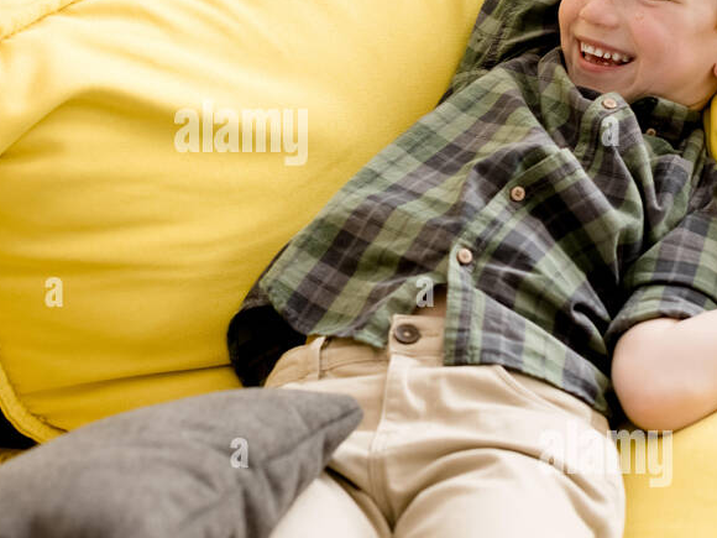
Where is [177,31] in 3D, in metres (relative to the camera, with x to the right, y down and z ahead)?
(-0.17, -0.22, 1.23)

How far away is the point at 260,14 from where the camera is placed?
1.27m

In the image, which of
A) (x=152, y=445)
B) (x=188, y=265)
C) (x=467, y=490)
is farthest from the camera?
(x=188, y=265)

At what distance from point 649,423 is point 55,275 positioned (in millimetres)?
518

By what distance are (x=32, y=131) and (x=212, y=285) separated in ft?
0.70

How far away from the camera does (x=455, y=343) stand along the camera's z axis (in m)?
1.12

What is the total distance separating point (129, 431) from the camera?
2.76 feet

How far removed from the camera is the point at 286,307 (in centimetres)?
120

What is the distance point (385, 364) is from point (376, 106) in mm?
302

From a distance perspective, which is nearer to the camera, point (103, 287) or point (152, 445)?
point (152, 445)

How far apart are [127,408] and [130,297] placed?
4.1 inches

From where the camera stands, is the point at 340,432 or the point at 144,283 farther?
the point at 144,283

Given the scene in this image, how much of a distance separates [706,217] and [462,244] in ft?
0.77

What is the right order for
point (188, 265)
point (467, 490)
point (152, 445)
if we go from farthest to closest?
point (188, 265) → point (467, 490) → point (152, 445)

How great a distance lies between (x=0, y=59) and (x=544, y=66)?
1.74 ft

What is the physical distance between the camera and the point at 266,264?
49.6 inches

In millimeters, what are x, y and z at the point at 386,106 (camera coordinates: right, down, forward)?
(27, -161, 1347)

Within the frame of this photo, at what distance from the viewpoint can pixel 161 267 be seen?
120 centimetres

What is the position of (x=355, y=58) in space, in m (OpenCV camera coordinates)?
(0.00, -0.20, 1.32)

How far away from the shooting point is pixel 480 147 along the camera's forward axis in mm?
1289

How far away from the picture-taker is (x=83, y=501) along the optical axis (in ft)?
2.37

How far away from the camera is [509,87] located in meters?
1.32

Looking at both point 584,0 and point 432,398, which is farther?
point 584,0
